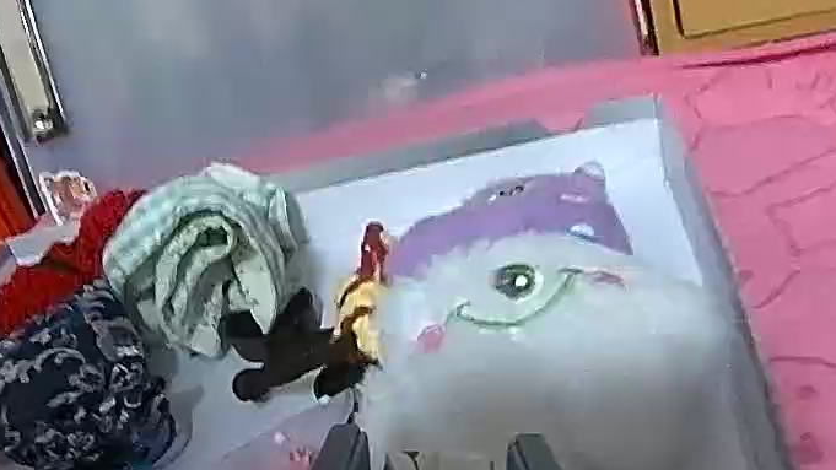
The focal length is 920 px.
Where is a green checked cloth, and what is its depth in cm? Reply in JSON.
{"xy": [211, 244], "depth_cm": 30.5}
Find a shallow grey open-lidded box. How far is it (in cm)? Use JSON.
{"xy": [368, 178], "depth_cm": 37.5}
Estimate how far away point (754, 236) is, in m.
0.31
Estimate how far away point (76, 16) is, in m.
0.44
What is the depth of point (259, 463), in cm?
26.1
